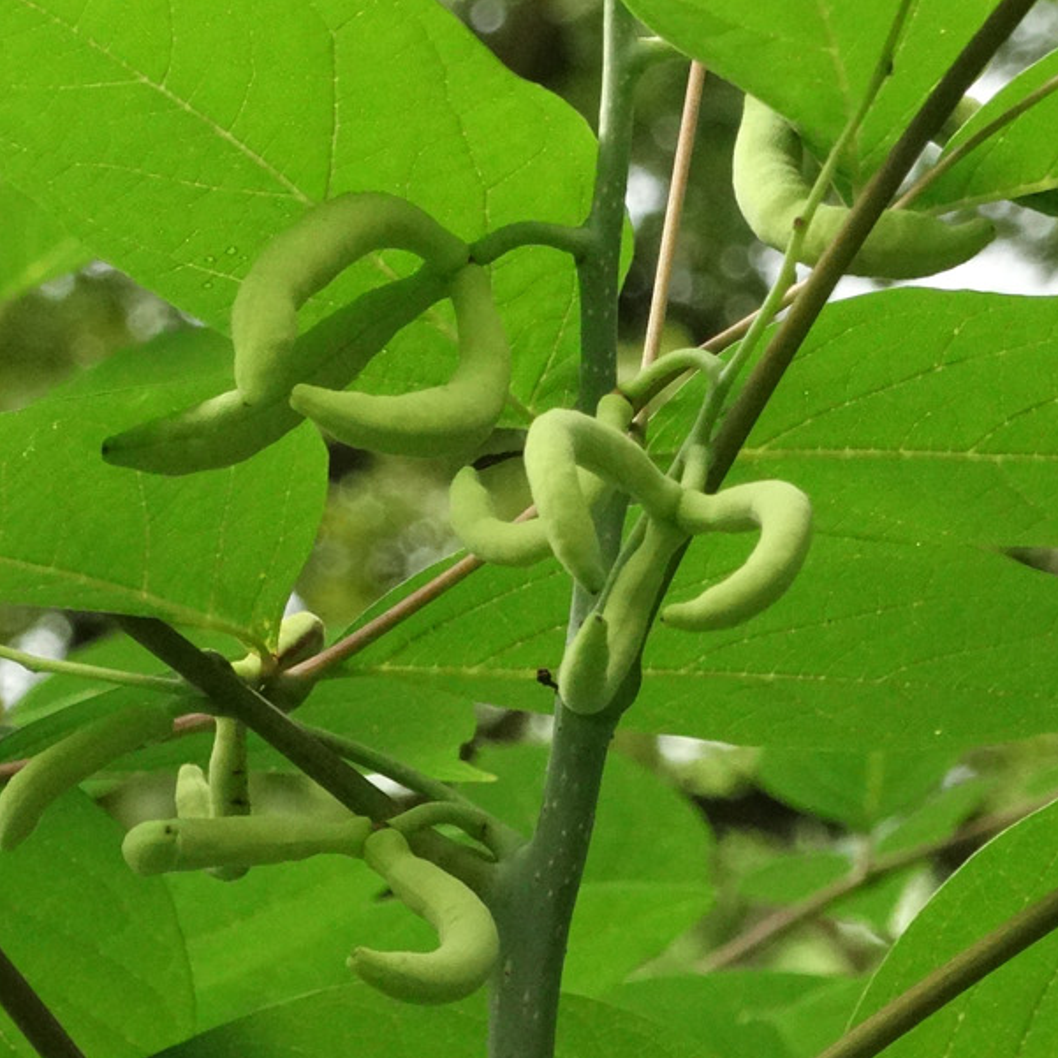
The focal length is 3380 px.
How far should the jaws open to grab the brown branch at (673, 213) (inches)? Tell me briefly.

0.1 inches

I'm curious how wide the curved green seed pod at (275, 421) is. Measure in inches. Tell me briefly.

Probably around 0.4 inches.

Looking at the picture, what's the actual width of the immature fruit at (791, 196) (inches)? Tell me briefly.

Looks like 0.4 inches.

